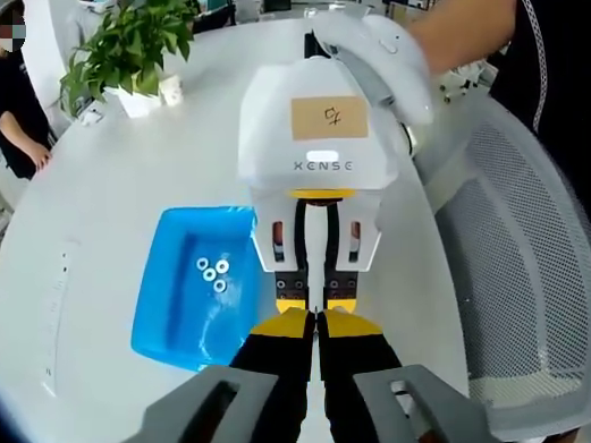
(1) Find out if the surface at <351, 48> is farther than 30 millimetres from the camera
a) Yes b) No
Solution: a
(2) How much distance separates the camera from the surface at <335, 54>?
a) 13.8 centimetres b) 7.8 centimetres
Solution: b
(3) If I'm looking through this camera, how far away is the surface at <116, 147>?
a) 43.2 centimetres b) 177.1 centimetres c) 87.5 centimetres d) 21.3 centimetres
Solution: a
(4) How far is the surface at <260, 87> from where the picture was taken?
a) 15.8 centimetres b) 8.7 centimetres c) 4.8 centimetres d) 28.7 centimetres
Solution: b
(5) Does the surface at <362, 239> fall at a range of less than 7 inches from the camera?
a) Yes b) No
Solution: a
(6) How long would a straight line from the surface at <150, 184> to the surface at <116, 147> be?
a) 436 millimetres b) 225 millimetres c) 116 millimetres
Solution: b
